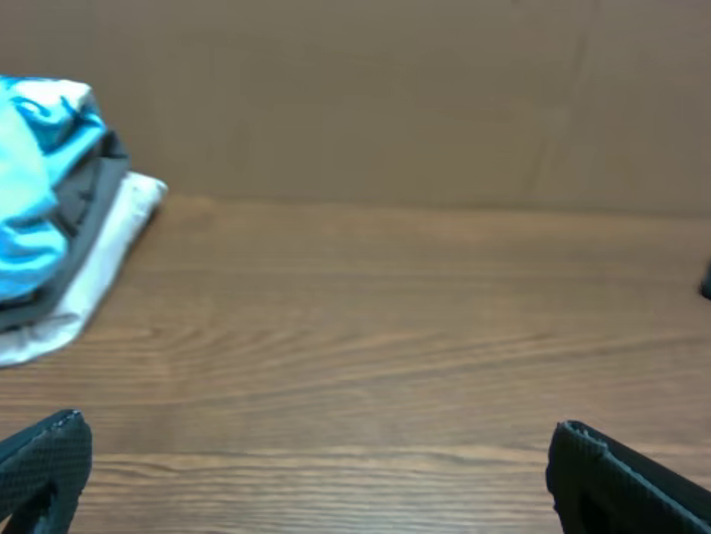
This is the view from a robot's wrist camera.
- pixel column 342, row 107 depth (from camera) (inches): 22.6
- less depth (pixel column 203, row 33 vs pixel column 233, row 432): pixel column 233, row 432
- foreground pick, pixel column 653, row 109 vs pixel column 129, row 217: pixel column 129, row 217
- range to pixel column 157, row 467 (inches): 12.0
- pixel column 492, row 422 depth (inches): 14.8
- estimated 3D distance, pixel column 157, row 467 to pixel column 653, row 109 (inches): 27.6
